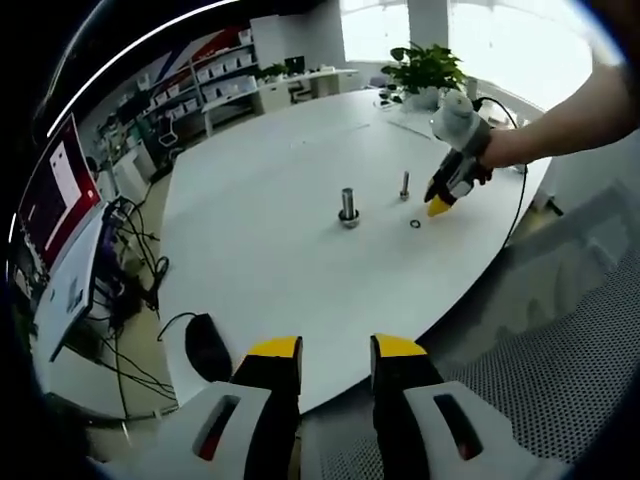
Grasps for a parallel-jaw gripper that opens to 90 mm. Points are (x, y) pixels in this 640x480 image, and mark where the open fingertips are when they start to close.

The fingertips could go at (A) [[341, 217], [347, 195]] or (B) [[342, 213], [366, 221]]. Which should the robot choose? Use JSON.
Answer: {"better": "A", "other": "slips"}

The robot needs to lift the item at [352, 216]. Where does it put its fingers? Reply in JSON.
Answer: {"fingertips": [[338, 205], [358, 207]]}

